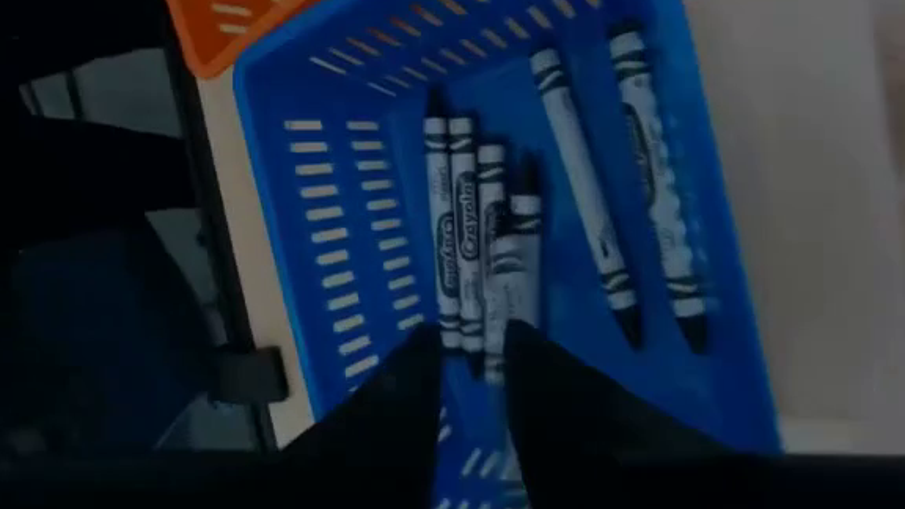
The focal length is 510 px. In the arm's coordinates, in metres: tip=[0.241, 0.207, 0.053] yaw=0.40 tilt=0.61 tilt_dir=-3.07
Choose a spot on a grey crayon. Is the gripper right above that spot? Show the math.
Grey crayon: pixel (503, 285)
Going straight down, the gripper lands at: (569, 280)
Gap right in the picture: about -0.018 m
Gap up in the picture: about -0.002 m
Picture right, in the arm's axes = (cos(yaw), sin(yaw)) = (cos(0.40), sin(0.40)) = (0.921, 0.389)
Picture up, in the arm's axes = (-sin(yaw), cos(yaw)) = (-0.389, 0.921)
Move = gap right * picture right + gap up * picture up = -0.018 * (0.921, 0.389) + (-0.002) * (-0.389, 0.921) = (-0.016, -0.009) m
New position = tip + move = (0.241, 0.207) + (-0.016, -0.009) = (0.225, 0.198) m
Distance to move = sqrt((-0.016)^2 + (-0.009)^2) = 0.018 m
Lined up (within 0.02 m)? 0.018 < 0.02, so yes
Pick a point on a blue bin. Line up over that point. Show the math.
Blue bin: pixel (712, 278)
Going straight down, the gripper lands at: (569, 280)
Gap right in the picture: about 0.042 m
Gap up in the picture: about 0.016 m
Picture right, in the arm's axes = (cos(yaw), sin(yaw)) = (cos(0.40), sin(0.40)) = (0.921, 0.389)
Picture up, in the arm's axes = (-sin(yaw), cos(yaw)) = (-0.389, 0.921)
Move = gap right * picture right + gap up * picture up = 0.042 * (0.921, 0.389) + 0.016 * (-0.389, 0.921) = (0.032, 0.031) m
New position = tip + move = (0.241, 0.207) + (0.032, 0.031) = (0.273, 0.238) m
Distance to move = sqrt(0.032^2 + 0.031^2) = 0.045 m
Lined up before the move (within 0.02 m)? 0.045 >= 0.02, so no
